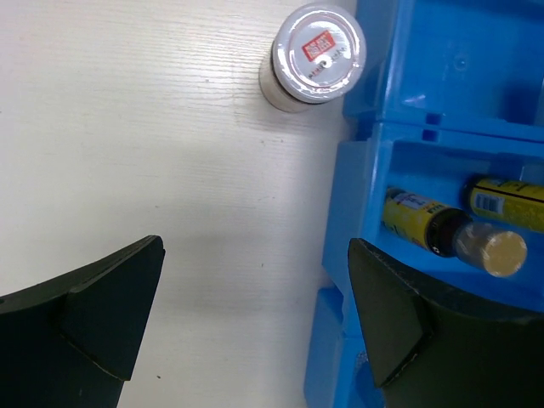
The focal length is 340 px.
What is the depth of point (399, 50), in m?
0.206
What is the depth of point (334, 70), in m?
0.217
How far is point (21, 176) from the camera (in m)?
0.295
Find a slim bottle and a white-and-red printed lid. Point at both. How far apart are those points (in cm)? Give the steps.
Slim bottle: at (439, 227), depth ≈ 23.0 cm
White-and-red printed lid: at (320, 44), depth ≈ 21.4 cm
Offset in the image plane ≈ 14.6 cm
Depth offset = 23.0 - 21.4 = 1.6 cm
Distance = √(offset in the image plane² + depth offset²) = √(14.6² + 1.6²) = 14.7 cm
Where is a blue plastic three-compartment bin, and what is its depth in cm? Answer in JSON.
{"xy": [443, 102], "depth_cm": 32.5}
